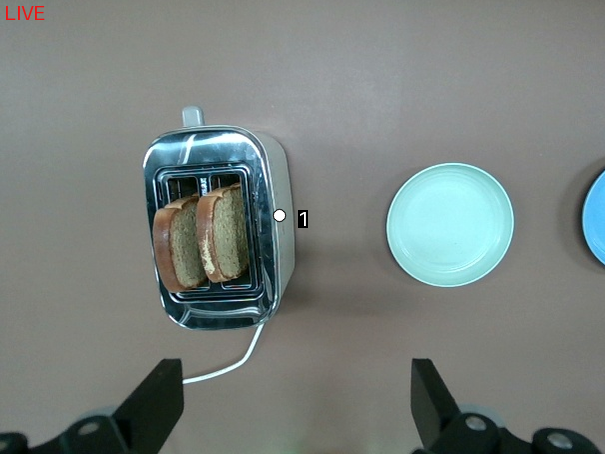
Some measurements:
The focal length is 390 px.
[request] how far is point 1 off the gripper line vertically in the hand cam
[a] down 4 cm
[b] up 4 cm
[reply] b
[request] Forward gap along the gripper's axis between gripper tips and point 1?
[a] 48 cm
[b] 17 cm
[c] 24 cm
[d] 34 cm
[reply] d
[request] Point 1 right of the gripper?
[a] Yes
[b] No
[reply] b
